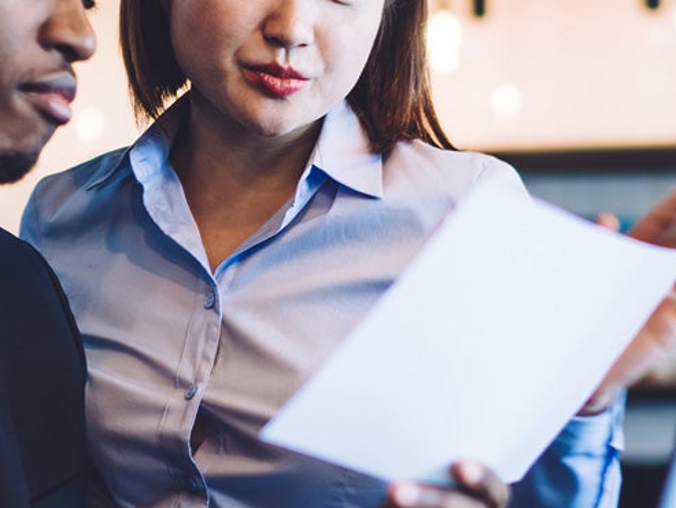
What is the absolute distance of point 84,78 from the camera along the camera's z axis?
18.5ft

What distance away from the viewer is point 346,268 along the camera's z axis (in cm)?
144

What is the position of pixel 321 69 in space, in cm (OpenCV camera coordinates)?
(-2, -17, 137)

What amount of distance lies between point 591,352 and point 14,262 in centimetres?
56

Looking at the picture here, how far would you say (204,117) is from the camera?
1.50 m

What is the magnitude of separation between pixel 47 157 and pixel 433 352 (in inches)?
195

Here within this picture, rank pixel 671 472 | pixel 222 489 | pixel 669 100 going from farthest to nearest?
pixel 669 100 → pixel 222 489 → pixel 671 472

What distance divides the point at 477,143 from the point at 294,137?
185 inches

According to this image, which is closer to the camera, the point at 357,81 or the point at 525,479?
the point at 525,479

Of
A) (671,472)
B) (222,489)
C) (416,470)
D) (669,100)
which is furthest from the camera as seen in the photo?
(669,100)

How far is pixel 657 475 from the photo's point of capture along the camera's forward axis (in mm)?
5182

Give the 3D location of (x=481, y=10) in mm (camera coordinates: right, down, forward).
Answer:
(535, -905, 5549)

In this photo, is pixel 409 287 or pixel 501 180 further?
pixel 501 180

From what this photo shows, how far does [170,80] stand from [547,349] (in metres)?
0.84

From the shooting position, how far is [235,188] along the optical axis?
149 cm

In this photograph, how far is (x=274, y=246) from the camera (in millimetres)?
1442

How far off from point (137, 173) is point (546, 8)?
4.84 meters

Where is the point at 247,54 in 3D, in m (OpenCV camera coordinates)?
(-0.08, -0.18, 1.36)

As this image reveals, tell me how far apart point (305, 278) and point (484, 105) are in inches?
190

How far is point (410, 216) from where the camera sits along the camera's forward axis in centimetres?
146

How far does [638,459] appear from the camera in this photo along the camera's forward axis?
5439 mm

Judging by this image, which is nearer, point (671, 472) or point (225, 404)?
point (671, 472)

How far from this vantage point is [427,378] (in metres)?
0.83
